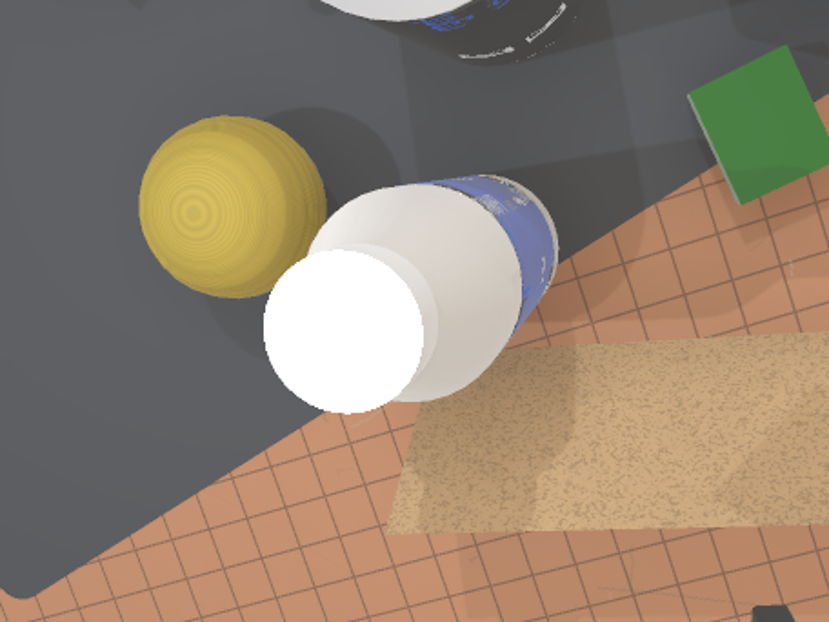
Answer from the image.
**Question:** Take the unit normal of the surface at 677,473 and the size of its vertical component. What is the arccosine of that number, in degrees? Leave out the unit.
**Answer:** 66

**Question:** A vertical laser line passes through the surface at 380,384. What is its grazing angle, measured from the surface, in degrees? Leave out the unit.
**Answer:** 90

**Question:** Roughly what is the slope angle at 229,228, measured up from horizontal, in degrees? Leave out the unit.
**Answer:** 23

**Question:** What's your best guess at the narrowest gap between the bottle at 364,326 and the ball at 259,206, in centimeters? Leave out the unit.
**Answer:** 2

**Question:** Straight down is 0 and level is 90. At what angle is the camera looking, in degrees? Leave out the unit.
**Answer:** 16

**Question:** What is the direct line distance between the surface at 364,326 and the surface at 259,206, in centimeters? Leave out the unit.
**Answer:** 12

